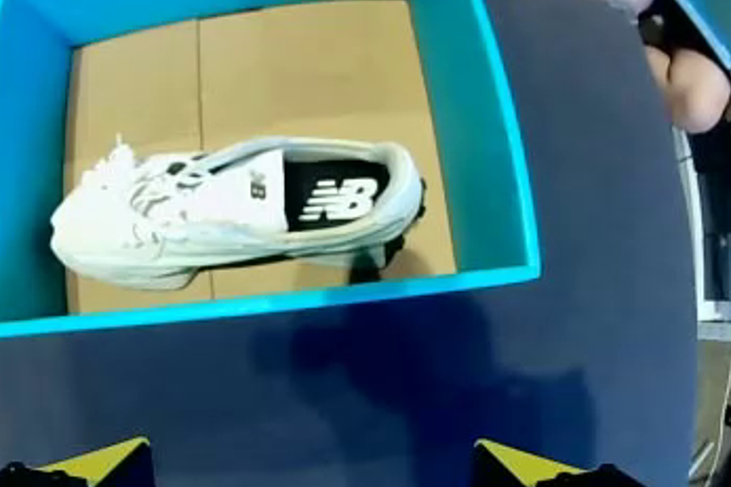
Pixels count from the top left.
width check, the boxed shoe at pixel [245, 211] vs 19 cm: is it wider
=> no
